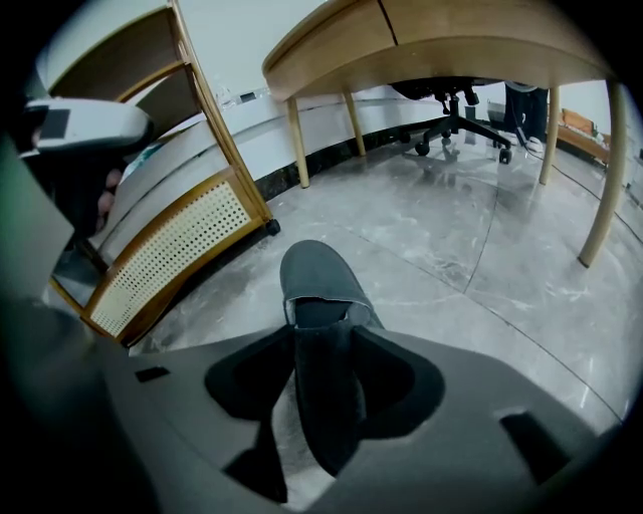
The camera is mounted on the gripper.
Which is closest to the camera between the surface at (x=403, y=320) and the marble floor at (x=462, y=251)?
surface at (x=403, y=320)
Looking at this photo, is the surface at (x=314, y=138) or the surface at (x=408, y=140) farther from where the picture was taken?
surface at (x=408, y=140)
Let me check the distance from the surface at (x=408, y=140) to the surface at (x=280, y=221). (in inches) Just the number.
39
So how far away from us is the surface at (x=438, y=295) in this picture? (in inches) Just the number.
6
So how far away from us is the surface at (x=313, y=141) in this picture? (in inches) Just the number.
24
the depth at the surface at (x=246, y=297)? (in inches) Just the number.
10
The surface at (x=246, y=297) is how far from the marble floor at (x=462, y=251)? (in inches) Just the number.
15
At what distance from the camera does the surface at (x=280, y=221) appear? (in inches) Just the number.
17
